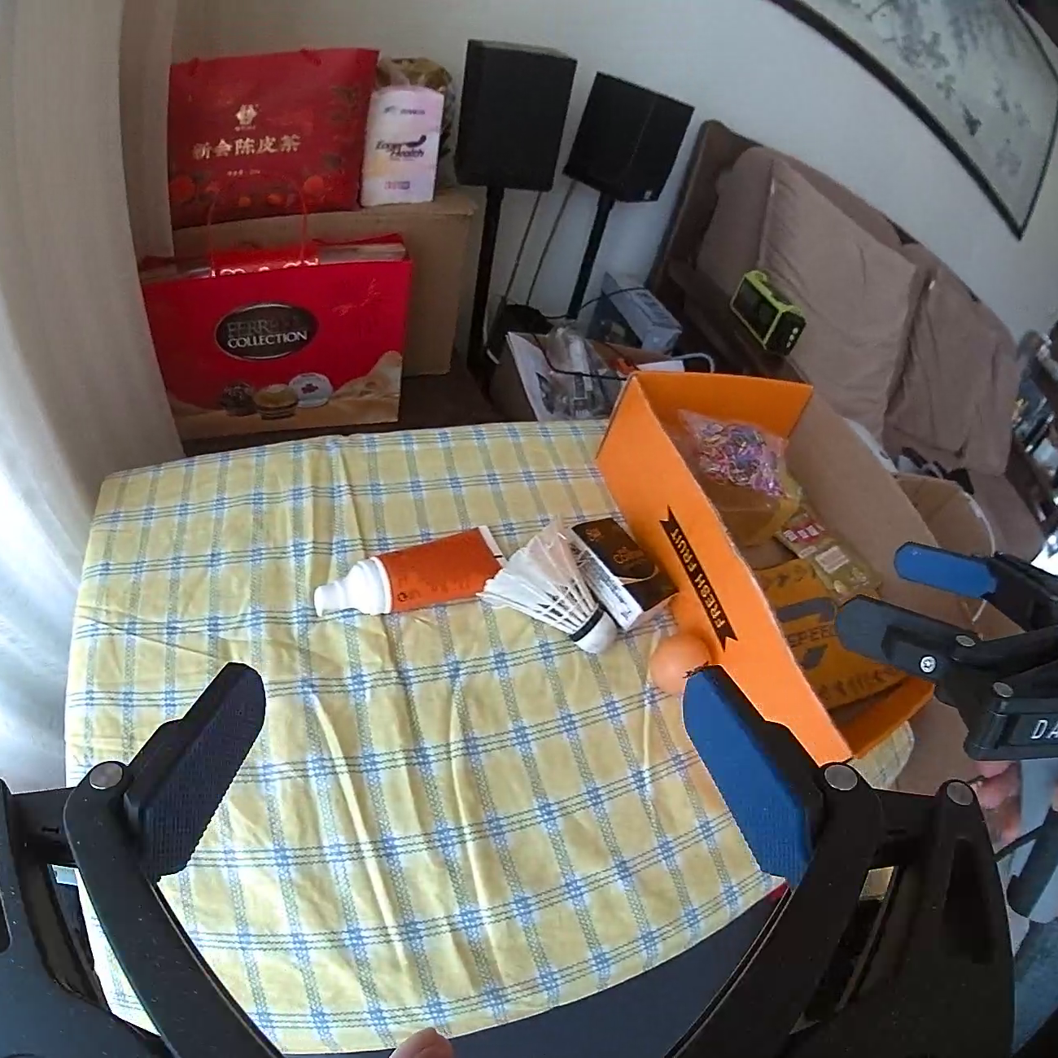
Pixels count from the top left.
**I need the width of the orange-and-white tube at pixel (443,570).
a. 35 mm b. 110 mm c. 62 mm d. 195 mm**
a. 35 mm

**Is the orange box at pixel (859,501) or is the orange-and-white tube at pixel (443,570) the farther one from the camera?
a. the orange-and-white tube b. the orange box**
b. the orange box

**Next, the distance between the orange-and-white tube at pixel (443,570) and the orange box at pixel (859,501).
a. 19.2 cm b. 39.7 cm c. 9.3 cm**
b. 39.7 cm

